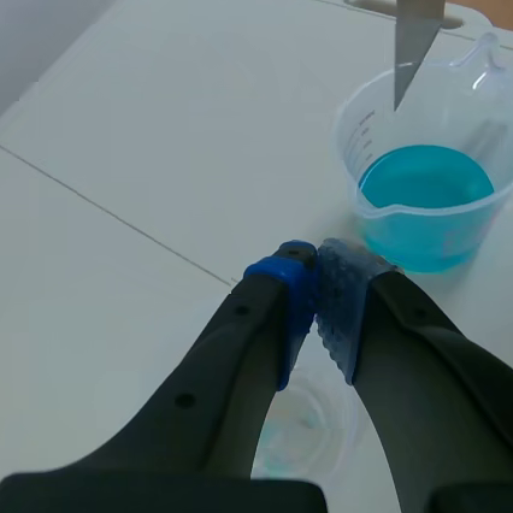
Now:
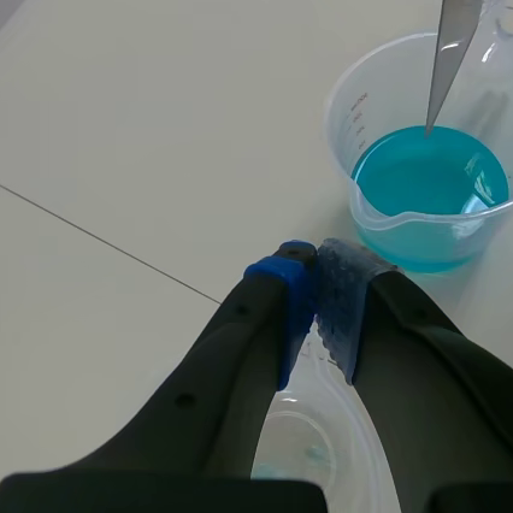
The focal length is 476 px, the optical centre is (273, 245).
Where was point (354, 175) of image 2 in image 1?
[361, 182]
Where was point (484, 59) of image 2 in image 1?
[474, 87]
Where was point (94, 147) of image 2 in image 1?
[137, 150]
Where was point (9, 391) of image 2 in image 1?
[44, 353]
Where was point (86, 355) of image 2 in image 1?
[114, 327]
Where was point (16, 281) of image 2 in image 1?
[59, 260]
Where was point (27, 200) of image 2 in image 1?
[75, 192]
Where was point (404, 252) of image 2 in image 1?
[398, 248]
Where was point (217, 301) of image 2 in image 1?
[233, 287]
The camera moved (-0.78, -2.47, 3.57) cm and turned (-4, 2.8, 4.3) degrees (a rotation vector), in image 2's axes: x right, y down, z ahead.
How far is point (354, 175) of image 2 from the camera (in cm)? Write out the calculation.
Same point in image 1: (361, 182)
Lens distortion: small
Corrected for the turn = (361, 182) rotated by (4, -2.8, -4.3) degrees = (332, 143)
Parallax in y = 143 - 175 = -32 px
Pixels from centre = 143 - 245 = -102 px
Depth = (focal length * move down - pixels from centre * move ahead) / parallax = (476 * (-2.47) - (-102) * 3.57) / (-32) = (-1175.72 - (-364.14)) / (-32) = -811.58 / (-32) = 25.4 cm
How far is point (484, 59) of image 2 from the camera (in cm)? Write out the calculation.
Same point in image 1: (474, 87)
Lens distortion: small
Corrected for the turn = (474, 87) rotated by (4, -2.8, -4.3) degrees = (438, 39)
Parallax in x = 438 - 484 = -46 px
Pixels from centre = 438 - 273 = 165 px
Depth = (focal length * move right - pixels from centre * move ahead) / parallax = (476 * (-0.78) - 165 * 3.57) / (-46) = (-371.28 - 589.05) / (-46) = -960.33 / (-46) = 20.9 cm
